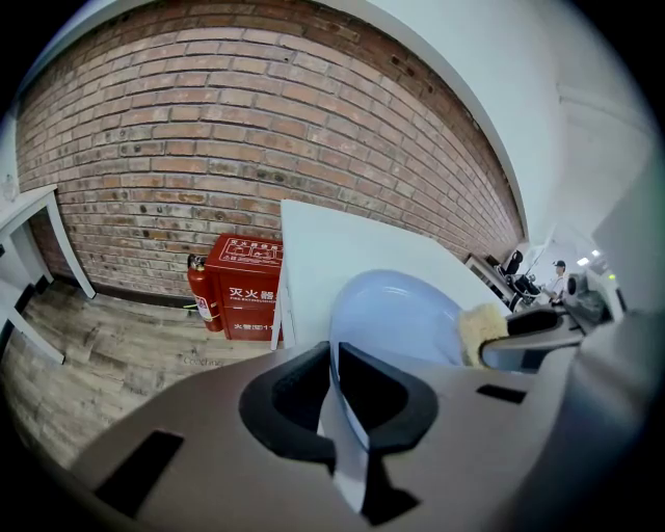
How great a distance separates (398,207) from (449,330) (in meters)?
0.68

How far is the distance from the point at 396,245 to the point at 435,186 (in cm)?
55.9

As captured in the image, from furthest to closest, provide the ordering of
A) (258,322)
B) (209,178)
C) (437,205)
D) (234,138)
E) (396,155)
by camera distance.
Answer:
(437,205)
(258,322)
(396,155)
(209,178)
(234,138)

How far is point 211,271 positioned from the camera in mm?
448

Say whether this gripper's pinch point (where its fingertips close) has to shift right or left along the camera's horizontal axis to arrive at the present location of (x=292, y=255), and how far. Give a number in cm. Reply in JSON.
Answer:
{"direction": "left", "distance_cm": 7.0}

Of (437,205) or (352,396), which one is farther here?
(437,205)

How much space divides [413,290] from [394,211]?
0.63 meters

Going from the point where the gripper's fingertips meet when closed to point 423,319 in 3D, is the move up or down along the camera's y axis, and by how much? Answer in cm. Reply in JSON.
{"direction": "down", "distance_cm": 2.5}

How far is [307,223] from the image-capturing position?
362 millimetres

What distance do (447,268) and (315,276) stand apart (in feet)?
1.75

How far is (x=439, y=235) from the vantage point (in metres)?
0.95

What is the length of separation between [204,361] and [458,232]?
5.976 feet

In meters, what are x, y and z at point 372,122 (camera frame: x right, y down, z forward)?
(0.153, -0.539, 0.456)

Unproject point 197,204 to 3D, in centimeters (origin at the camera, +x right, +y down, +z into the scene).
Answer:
(-51.3, -23.9, 47.5)

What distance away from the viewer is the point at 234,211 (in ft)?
1.77

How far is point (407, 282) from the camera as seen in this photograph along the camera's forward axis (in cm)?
22.3

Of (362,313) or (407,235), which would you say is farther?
(407,235)

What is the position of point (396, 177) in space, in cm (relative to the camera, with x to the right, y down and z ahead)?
(29.0, -40.0, 62.2)

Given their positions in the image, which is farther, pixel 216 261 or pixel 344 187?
pixel 344 187

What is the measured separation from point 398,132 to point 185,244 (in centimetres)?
102.5

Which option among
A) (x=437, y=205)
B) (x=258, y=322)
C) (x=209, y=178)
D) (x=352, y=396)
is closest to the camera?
(x=352, y=396)

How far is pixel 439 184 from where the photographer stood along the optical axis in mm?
696

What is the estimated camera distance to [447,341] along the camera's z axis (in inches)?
7.24

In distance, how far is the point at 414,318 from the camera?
0.20 metres

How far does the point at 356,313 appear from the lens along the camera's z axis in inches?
6.46

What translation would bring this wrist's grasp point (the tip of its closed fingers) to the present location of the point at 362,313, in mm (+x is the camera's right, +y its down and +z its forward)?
(26, -1, 59)

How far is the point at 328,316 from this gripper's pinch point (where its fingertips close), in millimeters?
61
